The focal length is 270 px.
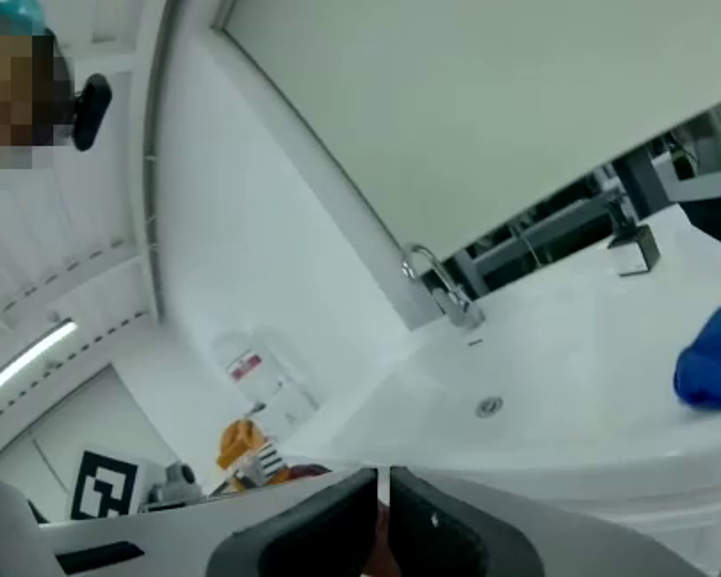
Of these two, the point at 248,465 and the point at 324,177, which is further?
the point at 248,465

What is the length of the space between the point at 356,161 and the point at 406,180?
8.15 inches

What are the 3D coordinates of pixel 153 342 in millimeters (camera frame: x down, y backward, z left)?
(656, -3342, 2961)

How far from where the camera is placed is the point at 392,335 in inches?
36.20

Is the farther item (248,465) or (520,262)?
(248,465)

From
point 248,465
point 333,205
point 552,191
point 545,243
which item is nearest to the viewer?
point 552,191

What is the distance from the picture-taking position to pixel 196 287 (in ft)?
6.618

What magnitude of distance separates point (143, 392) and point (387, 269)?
13.146 ft

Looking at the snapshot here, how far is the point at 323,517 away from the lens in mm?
63

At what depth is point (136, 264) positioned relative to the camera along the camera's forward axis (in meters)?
2.604

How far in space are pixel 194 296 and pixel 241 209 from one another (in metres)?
1.370

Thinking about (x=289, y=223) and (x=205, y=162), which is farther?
(x=205, y=162)

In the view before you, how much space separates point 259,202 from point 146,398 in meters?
3.655

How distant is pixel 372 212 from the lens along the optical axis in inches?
39.06

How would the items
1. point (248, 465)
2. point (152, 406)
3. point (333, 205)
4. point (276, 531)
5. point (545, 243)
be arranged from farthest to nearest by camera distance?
point (152, 406)
point (248, 465)
point (545, 243)
point (333, 205)
point (276, 531)

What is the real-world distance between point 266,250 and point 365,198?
0.498 meters

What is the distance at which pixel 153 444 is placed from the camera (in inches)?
111.74

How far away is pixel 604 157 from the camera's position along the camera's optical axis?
48.2 centimetres

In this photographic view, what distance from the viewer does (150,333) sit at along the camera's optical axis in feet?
11.072

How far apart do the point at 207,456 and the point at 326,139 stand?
3.920 metres

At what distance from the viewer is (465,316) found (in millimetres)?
590

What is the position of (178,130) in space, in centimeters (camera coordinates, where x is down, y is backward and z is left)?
(-87.9, -127.4, 97.0)

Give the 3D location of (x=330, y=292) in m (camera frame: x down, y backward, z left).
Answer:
(0.016, -1.033, 0.115)
